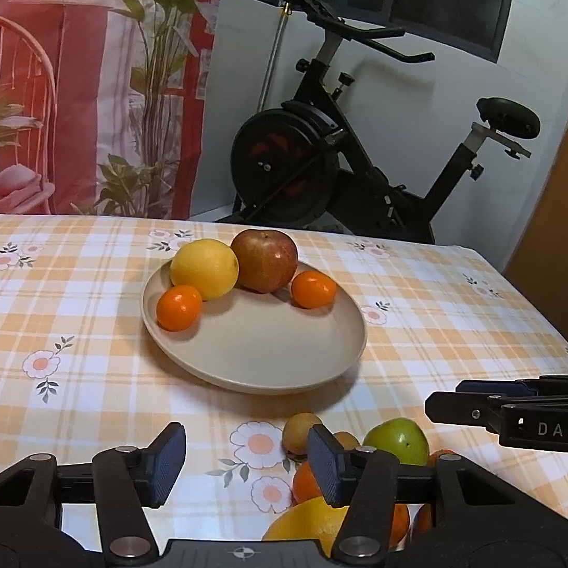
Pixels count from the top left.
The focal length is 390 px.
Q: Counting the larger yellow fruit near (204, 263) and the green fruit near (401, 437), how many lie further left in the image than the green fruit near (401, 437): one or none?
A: one
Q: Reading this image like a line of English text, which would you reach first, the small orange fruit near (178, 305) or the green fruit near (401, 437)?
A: the small orange fruit
